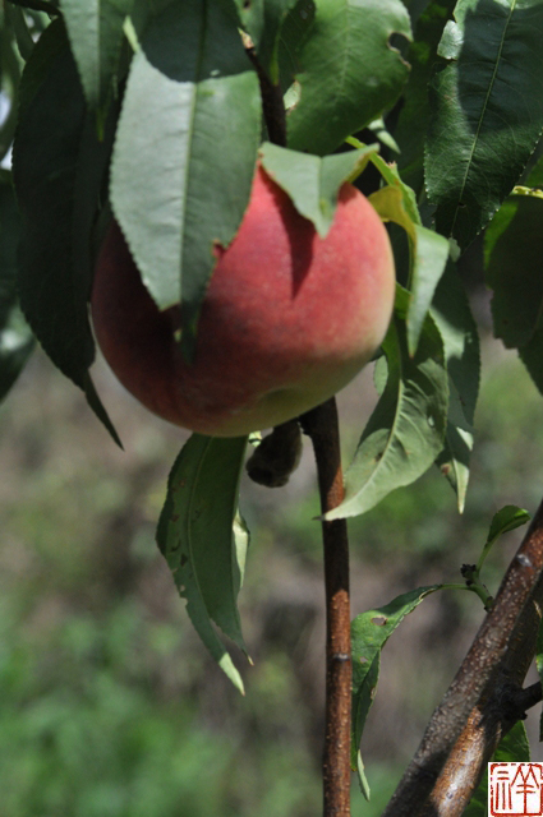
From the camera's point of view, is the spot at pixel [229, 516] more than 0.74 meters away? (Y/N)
N
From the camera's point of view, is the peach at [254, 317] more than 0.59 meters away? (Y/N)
N
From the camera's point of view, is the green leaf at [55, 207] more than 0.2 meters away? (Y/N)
Y
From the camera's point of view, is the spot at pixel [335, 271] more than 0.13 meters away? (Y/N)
Y
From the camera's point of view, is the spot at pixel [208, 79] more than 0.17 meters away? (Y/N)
Y
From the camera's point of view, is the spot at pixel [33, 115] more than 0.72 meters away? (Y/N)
N
